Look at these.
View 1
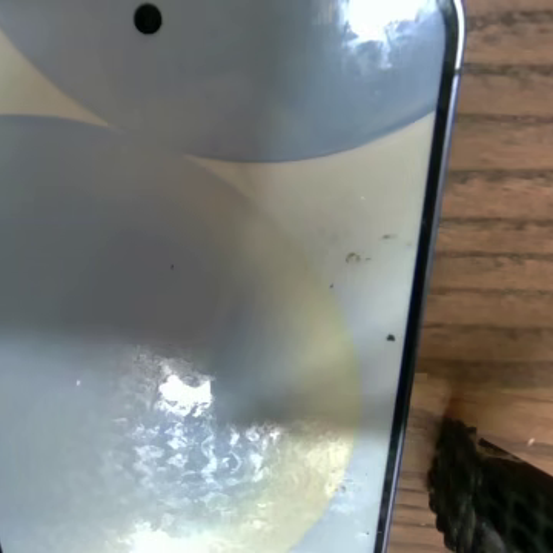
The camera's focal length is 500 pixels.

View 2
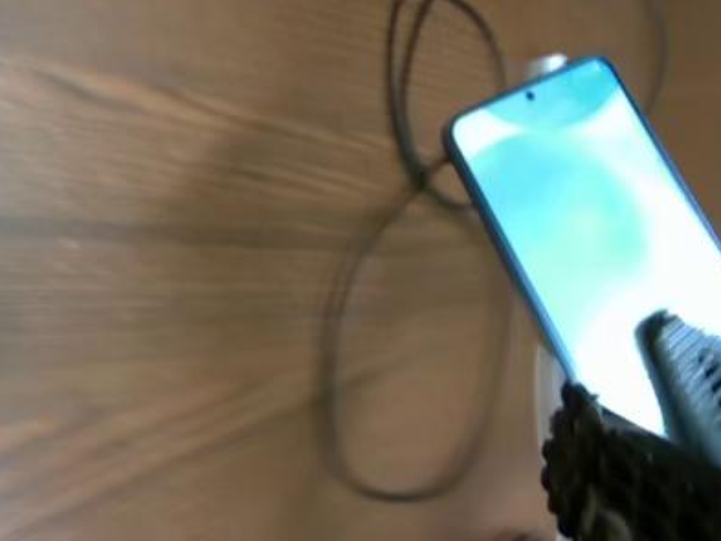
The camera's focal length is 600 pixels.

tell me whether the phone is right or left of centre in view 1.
Left
